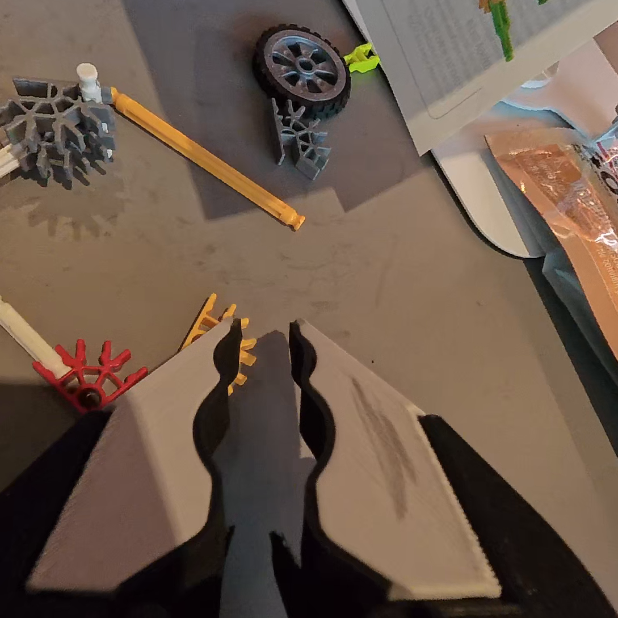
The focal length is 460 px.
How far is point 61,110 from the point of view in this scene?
0.148m

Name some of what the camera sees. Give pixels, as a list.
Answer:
- yellow connector [202,322]

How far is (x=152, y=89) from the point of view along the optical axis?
192 millimetres

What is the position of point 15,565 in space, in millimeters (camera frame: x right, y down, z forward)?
(-42, 37, 57)

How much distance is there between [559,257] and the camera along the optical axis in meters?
0.226

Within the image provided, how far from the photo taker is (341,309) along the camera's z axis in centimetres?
18.1

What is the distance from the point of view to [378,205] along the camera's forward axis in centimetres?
21.1

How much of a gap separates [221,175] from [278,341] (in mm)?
68

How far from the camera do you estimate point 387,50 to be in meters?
0.170

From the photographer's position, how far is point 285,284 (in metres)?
0.177

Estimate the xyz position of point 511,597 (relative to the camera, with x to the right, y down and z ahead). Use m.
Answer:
(0.027, 0.040, 0.060)

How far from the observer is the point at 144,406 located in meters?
0.092

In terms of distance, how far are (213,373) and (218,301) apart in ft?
0.203
